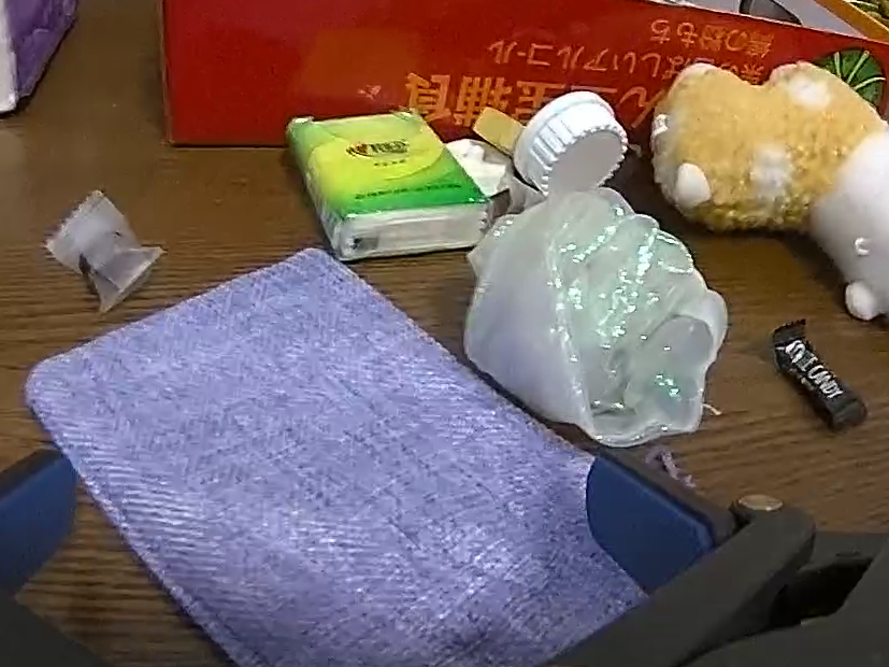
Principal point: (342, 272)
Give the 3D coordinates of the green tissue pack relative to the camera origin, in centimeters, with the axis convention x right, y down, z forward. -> (1.6, -2.4, 25.1)
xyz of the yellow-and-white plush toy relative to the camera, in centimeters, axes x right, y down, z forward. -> (17.4, -2.8, 25.6)
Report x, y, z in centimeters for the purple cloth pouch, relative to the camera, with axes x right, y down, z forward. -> (0.1, 4.8, 17.4)
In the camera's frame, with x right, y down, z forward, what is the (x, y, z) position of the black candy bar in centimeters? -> (14.5, 3.4, 20.9)
